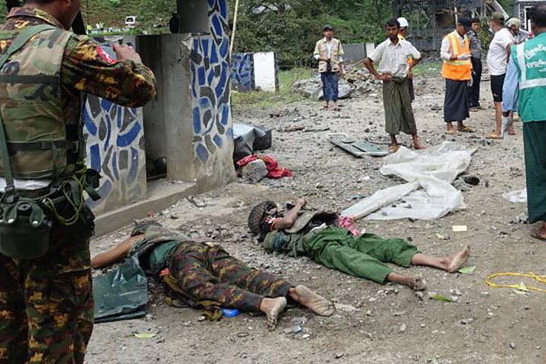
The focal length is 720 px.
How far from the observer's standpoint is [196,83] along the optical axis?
7.85m

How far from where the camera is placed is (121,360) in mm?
4103

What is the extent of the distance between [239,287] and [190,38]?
3.77m

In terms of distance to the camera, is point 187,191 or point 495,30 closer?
point 187,191

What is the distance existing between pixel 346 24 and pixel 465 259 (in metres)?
24.9

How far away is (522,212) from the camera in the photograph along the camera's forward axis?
662cm

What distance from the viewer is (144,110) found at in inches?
340

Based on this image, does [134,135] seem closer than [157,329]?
No

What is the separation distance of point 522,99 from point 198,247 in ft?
9.38

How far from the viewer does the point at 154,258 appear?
498 centimetres

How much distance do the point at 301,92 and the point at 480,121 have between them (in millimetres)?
6577

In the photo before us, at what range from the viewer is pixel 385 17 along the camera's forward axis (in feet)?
102

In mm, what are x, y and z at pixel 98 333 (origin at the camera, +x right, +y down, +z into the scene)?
(-1068, 930, 4483)

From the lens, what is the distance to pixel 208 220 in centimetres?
711

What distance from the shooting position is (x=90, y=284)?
119 inches

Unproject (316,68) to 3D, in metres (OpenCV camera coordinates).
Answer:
(1.41, -3.65, 22.96)

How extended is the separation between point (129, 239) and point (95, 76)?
2.75 metres

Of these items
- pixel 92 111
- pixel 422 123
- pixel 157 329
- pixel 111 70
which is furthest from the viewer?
pixel 422 123

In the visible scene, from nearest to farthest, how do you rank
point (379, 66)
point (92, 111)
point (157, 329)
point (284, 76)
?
point (157, 329)
point (92, 111)
point (379, 66)
point (284, 76)

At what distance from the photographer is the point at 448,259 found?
5.25 m

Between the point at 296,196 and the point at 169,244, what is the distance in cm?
303

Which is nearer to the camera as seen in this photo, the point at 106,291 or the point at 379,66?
the point at 106,291

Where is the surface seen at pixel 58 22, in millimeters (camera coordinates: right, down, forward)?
(-846, -630, 2882)
